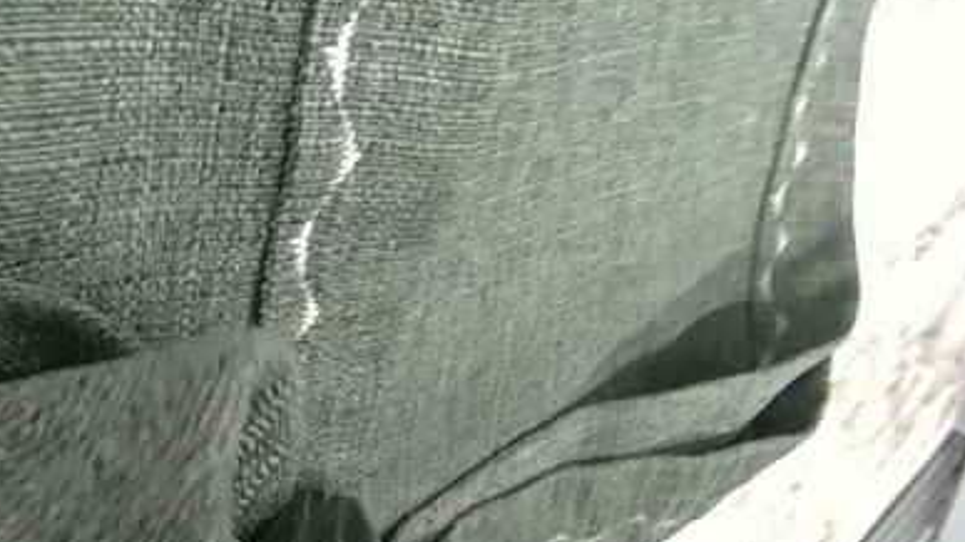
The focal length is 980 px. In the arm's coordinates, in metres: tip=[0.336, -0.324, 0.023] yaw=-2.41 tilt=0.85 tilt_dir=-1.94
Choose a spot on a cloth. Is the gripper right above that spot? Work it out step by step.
Cloth: pixel (453, 88)
Going straight down, the gripper lands at: (299, 500)
Gap right in the picture ≈ 0.031 m
Gap up in the picture ≈ 0.058 m
Picture right, in the arm's axes = (cos(yaw), sin(yaw)) = (cos(-2.41), sin(-2.41)) = (-0.744, -0.668)
Picture up, in the arm's axes = (-sin(yaw), cos(yaw)) = (0.668, -0.744)
Move = gap right × picture right + gap up × picture up = 0.031 × (-0.744, -0.668) + 0.058 × (0.668, -0.744) = (0.016, -0.064) m
New position = tip + move = (0.336, -0.324) + (0.016, -0.064) = (0.352, -0.388) m
Distance to move = √(0.016² + (-0.064)²) = 0.066 m
Lined up (within 0.02 m)? 0.066 ≥ 0.02, so no
